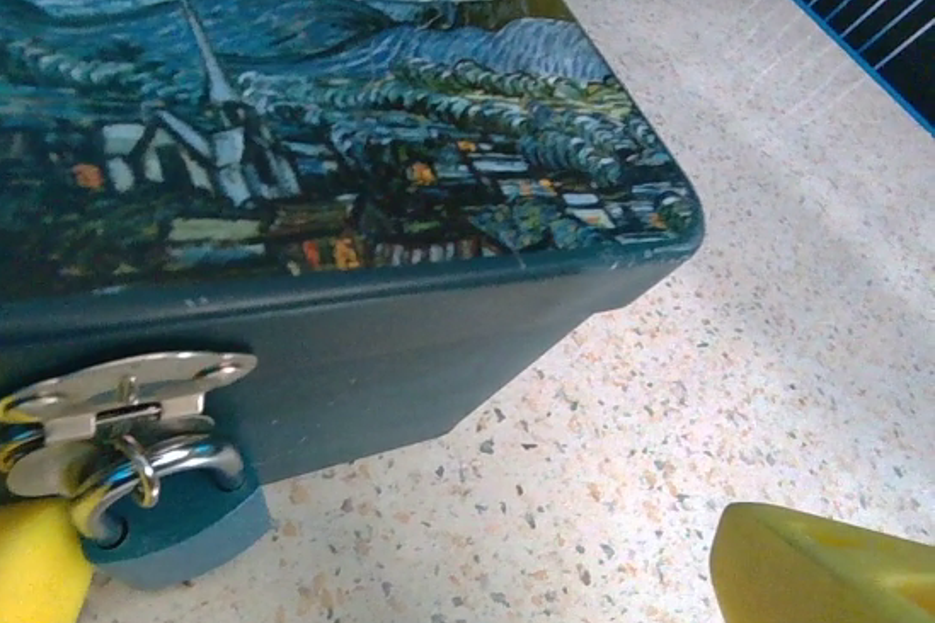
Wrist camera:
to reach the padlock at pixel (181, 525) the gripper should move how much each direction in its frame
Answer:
left 1.2 inches, up 0.1 inches and back 0.1 inches
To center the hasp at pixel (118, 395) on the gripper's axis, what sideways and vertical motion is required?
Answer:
left 1.1 inches and up 1.4 inches
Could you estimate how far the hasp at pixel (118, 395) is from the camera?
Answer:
2.5 inches
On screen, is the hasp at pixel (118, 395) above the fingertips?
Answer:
yes
